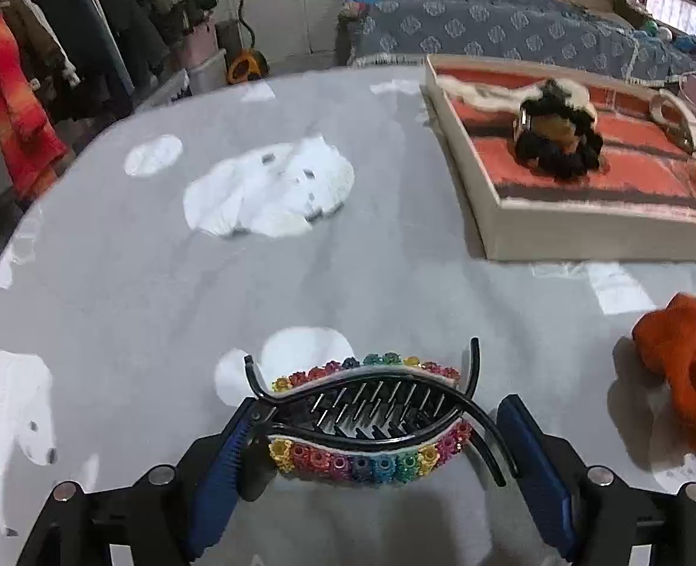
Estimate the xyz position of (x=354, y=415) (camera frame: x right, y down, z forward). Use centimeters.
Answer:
(0.2, 3.8, 10.3)

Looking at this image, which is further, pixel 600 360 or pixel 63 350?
pixel 63 350

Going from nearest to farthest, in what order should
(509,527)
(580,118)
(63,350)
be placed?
(509,527) → (63,350) → (580,118)

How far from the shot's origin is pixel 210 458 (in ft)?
0.247

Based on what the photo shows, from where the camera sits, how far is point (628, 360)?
4.76 inches

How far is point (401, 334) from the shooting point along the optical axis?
5.64 inches

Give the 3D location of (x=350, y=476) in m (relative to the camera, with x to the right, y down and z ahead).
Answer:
(0.000, 0.053, 0.092)

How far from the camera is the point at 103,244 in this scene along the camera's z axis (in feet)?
0.672

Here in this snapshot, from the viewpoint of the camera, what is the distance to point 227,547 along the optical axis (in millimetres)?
95

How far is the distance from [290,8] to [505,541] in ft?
11.714

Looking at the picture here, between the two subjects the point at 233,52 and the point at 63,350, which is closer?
the point at 63,350

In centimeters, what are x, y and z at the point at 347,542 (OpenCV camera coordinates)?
(-0.2, 8.0, 9.4)

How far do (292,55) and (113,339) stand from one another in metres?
3.496

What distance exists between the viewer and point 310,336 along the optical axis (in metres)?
0.147

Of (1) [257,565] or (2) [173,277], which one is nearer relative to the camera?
(1) [257,565]

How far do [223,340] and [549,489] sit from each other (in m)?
0.132

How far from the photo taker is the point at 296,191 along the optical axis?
0.213 metres

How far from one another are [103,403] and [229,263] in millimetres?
93

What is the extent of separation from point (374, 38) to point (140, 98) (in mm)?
1252

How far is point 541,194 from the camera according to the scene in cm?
19.2

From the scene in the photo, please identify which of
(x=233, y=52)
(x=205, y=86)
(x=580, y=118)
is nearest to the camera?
(x=580, y=118)

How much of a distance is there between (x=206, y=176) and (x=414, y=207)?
0.146m

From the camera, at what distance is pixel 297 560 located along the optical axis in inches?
3.60
